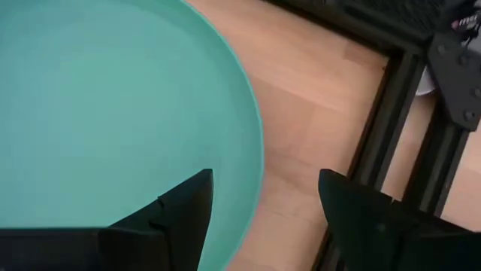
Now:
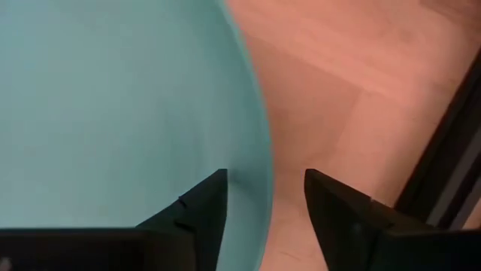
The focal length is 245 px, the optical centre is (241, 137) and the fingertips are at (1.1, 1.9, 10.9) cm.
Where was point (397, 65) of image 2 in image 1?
[335, 90]
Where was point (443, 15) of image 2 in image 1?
[358, 64]
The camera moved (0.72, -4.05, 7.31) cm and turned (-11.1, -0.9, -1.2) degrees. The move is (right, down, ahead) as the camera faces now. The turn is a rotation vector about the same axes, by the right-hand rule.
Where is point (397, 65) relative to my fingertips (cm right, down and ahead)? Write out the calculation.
Same point in image 1: (335, 90)
Lens distortion: small
Corrected for the turn = (335, 90) rotated by (11.1, 0.9, 1.2) degrees = (347, 40)
Disparity in x = 347 − 397 = -50 px
Pixels from centre = 347 − 241 = 106 px
Depth = (focal length × move right − pixels from centre × move ahead) ÷ disparity = (245 × 0.72 − 106 × 7.31) ÷ (-50) = (176.4 − 774.86) ÷ (-50) = -598.46 ÷ (-50) = 12.0 cm
Right of the camera = (x − centre x) × depth ÷ focal length = (397 − 241) × 12.0 ÷ 245 = 7.6 cm
Down from the camera = (y − centre y) × depth ÷ focal length = (65 − 137) × 12.0 ÷ 245 = -3.5 cm
Offset = (right, down, depth) − fingertips = (7.6, -3.5, 12.0) − (1.1, 1.9, 10.9) = (6.5, -5.4, 1.1) cm
Would closing now pinch that exact spot? no
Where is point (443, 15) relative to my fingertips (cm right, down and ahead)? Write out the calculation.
Same point in image 1: (358, 64)
Lens distortion: small
Corrected for the turn = (358, 64) rotated by (11.1, 0.9, 1.2) degrees = (375, 10)
Disparity in x = 375 − 443 = -68 px
Pixels from centre = 375 − 241 = 134 px
Depth = (focal length × move right − pixels from centre × move ahead) ÷ disparity = (245 × 0.72 − 134 × 7.31) ÷ (-68) = (176.4 − 979.54) ÷ (-68) = -803.14 ÷ (-68) = 11.8 cm
Right of the camera = (x − centre x) × depth ÷ focal length = (443 − 241) × 11.8 ÷ 245 = 9.7 cm
Down from the camera = (y − centre y) × depth ÷ focal length = (15 − 137) × 11.8 ÷ 245 = -5.9 cm
Offset = (right, down, depth) − fingertips = (9.7, -5.9, 11.8) − (1.1, 1.9, 10.9) = (8.6, -7.8, 0.9) cm
Would closing now pinch that exact spot? no
